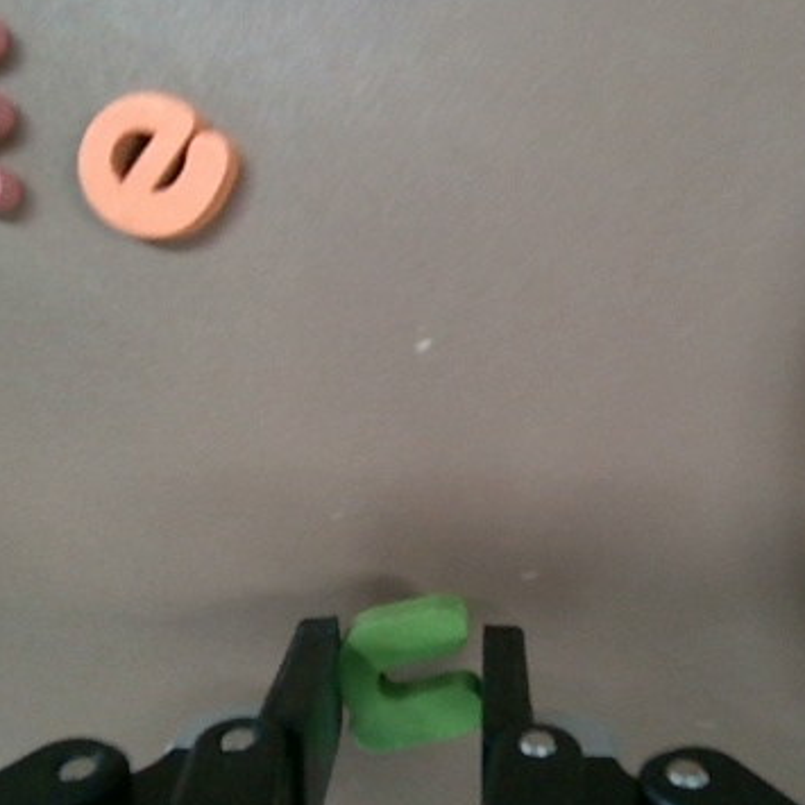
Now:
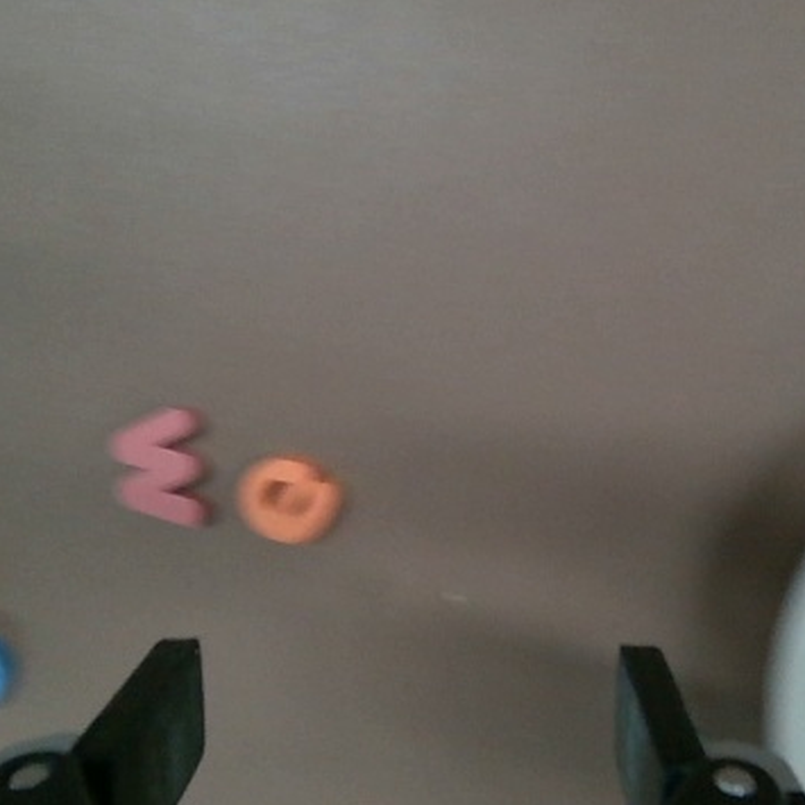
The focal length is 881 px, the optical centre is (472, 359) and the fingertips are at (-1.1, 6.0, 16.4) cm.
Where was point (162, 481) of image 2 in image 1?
out of view
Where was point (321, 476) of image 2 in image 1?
[209, 125]
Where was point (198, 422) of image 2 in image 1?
[11, 37]
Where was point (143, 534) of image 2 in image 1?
out of view
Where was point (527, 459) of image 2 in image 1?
[539, 113]
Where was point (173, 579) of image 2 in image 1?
out of view
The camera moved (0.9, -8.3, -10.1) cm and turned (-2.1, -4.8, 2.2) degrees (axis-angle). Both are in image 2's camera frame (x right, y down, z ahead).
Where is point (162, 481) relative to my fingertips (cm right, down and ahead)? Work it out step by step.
Match in image 1: out of view, so can't triangulate
Depth by eye ~ 26.3 cm
Right of the camera = (x - centre x) * depth / focal length = (162 - 472) * 26.3 / 881 = -9.3 cm
Down from the camera = (y - centre y) * depth / focal length = (481 - 359) * 26.3 / 881 = 3.6 cm
Offset = (right, down, depth) - fingertips = (-9.3, 3.6, 26.3) - (-1.1, 6.0, 16.4) = (-8.2, -2.4, 9.9) cm
Between the fingers? no
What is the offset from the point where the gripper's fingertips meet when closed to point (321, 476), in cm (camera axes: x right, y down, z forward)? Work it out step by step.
Match in image 1: (209, 125)
Lens distortion: small
Without the rotation = (209, 125) rotated by (2.1, 4.8, -2.2) degrees = (276, 104)
Shift in y = 104 - 476 = -372 px
Pixels from centre = 104 - 359 = -255 px
Depth = (focal length * move down - pixels from centre * move ahead) / shift = (881 * (-8.3) - (-255) * (-10.1)) / (-372) = (-7312.3 - 2575.5) / (-372) = -9887.8 / (-372) = 26.6 cm
Right of the camera = (x - centre x) * depth / focal length = (321 - 472) * 26.6 / 881 = -4.6 cm
Down from the camera = (y - centre y) * depth / focal length = (476 - 359) * 26.6 / 881 = 3.5 cm
Offset = (right, down, depth) - fingertips = (-4.6, 3.5, 26.6) - (-1.1, 6.0, 16.4) = (-3.5, -2.5, 10.2) cm
Between the fingers? no
